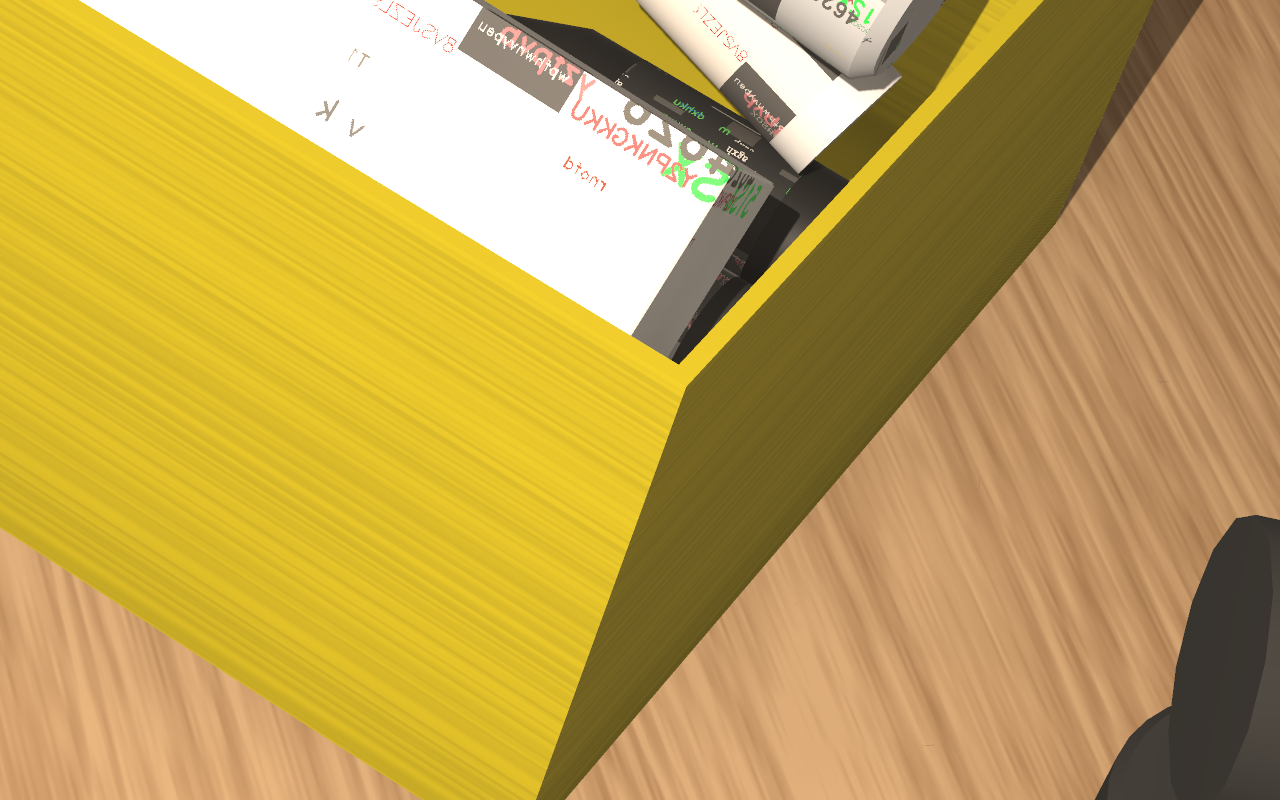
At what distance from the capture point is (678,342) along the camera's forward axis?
1.411 m

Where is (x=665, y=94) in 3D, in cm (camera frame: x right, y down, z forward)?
(0.9, -10.9, 147.5)

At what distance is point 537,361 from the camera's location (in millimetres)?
1173

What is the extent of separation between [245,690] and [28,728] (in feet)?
0.239

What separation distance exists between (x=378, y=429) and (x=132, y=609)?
0.151 meters

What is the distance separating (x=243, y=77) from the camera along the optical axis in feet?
4.268

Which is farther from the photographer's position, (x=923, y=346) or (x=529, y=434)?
(x=923, y=346)

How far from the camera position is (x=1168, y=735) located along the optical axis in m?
1.358

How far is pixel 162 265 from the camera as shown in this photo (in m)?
1.233

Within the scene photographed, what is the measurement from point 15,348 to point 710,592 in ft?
0.790

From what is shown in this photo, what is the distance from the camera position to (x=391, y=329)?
47.13 inches

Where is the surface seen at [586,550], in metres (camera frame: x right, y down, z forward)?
(-0.016, 0.044, 1.206)

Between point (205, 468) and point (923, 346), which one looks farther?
point (923, 346)

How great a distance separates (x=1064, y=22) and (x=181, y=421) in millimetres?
324

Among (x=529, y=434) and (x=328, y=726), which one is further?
(x=328, y=726)

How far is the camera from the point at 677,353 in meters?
1.412

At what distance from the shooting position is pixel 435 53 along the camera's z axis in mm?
1289
